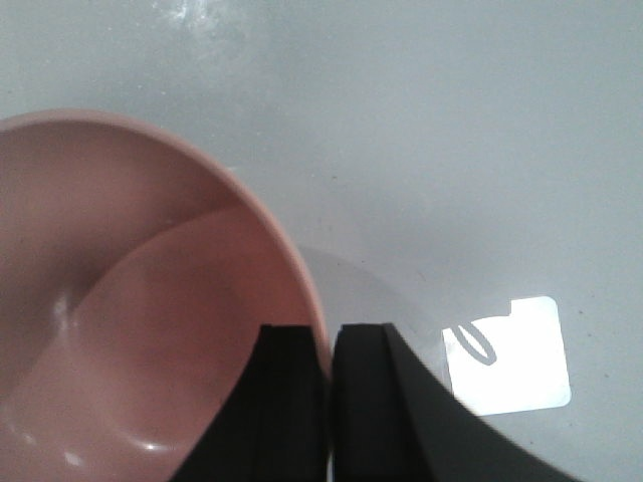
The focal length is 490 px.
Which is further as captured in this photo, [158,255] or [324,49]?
[324,49]

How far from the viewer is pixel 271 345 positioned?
104 mm

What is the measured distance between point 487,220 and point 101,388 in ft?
0.513

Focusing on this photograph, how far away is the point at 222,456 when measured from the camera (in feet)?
0.238

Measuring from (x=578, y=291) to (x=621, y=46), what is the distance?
0.094m

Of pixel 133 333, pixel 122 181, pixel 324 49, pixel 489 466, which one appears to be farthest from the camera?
pixel 324 49

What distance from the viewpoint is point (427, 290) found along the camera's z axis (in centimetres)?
20.0

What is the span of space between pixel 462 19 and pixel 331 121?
0.210 ft

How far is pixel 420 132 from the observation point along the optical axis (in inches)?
7.78

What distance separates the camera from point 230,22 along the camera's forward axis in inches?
8.10

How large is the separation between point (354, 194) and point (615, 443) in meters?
0.141

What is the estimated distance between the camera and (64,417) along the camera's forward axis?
166 millimetres

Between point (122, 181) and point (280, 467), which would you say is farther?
point (122, 181)

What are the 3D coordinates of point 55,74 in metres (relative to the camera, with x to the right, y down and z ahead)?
(-0.114, -0.067, 0.217)

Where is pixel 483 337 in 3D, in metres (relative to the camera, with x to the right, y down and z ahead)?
(0.066, 0.043, 0.198)

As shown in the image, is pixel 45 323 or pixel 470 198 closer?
pixel 45 323

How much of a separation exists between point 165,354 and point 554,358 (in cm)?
14.8

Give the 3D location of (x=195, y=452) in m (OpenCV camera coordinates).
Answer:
(-0.018, 0.033, 0.074)

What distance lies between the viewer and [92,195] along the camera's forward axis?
16.0 centimetres

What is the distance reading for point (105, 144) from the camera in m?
0.150

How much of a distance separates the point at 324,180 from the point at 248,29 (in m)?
0.069

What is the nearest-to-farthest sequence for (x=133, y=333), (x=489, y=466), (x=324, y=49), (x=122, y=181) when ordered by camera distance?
(x=489, y=466) → (x=122, y=181) → (x=133, y=333) → (x=324, y=49)

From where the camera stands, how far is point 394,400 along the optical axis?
86 mm
